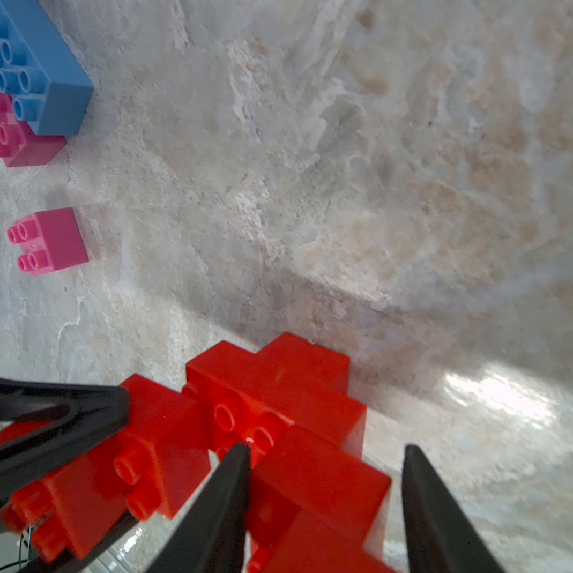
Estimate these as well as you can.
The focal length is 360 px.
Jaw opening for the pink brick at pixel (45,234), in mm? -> 34 mm
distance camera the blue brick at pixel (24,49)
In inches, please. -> 6.4 in
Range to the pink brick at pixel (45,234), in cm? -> 19.8 cm
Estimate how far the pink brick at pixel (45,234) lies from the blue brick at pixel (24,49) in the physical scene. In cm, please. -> 8.6 cm
